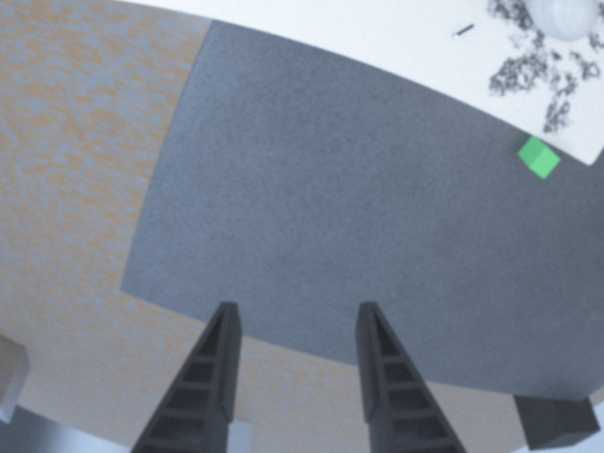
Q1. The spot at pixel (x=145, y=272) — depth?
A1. 49.2 centimeters

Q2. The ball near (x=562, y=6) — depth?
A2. 21.6 centimeters

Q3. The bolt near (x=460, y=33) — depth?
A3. 28.8 centimeters

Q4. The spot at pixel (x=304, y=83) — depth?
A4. 32.9 centimeters

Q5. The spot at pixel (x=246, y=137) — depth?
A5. 36.4 centimeters

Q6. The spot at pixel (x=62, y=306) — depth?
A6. 168.4 centimeters

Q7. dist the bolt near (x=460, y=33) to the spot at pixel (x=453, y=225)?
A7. 23.0 centimeters

